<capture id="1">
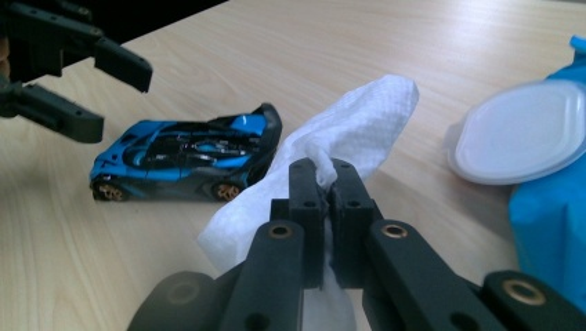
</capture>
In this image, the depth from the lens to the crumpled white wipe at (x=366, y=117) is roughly 10 centimeters.
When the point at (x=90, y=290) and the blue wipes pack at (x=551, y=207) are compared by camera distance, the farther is the point at (x=90, y=290).
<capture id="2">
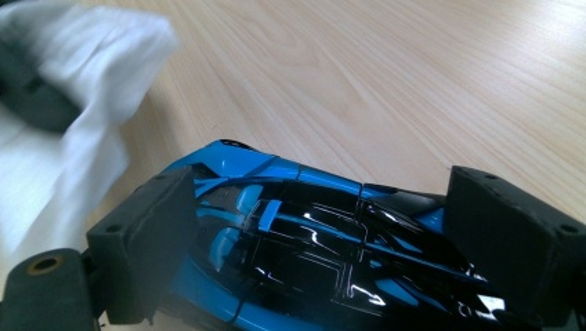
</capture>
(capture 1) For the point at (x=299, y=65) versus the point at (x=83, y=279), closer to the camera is the point at (x=83, y=279).
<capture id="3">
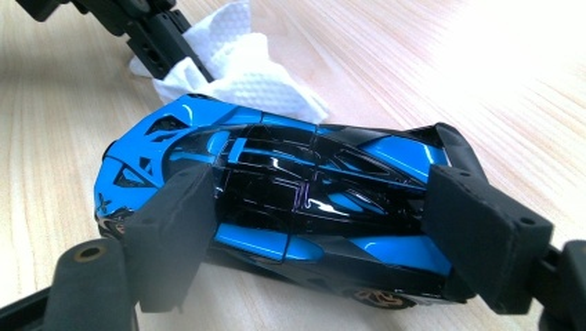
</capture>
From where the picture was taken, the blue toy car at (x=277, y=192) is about 9 centimeters away.
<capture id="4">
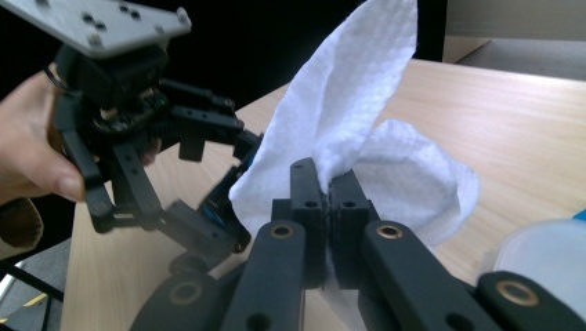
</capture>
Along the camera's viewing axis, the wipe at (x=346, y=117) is 10 centimeters out.
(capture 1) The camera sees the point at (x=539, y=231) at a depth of 12 centimeters.
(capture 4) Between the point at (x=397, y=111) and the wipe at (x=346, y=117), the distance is 34 centimeters.
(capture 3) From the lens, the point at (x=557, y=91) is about 19 centimeters away.
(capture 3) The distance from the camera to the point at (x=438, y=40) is 22 centimeters.
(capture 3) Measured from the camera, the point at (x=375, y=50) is 21 centimeters away.
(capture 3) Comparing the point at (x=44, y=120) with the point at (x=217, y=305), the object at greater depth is the point at (x=44, y=120).
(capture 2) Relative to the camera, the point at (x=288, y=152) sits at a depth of 16 centimeters.
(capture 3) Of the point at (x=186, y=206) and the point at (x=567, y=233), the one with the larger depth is the point at (x=567, y=233).
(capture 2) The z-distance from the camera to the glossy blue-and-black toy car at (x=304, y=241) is 9 centimeters.
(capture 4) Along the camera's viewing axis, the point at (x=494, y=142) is 31 centimeters out.
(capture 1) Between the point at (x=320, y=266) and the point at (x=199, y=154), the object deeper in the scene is the point at (x=199, y=154).
